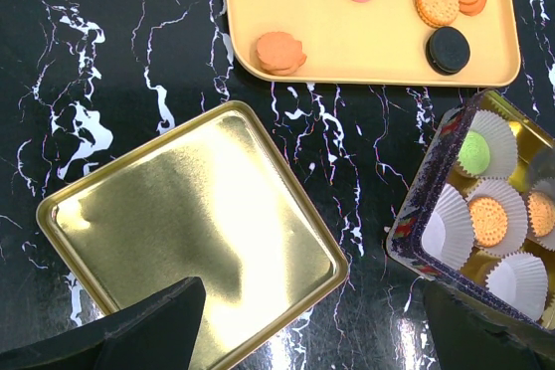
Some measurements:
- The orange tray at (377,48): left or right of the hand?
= right
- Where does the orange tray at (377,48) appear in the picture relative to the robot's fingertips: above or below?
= Above
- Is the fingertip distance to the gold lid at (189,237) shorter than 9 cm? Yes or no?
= No
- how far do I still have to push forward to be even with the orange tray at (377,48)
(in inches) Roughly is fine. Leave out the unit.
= 12
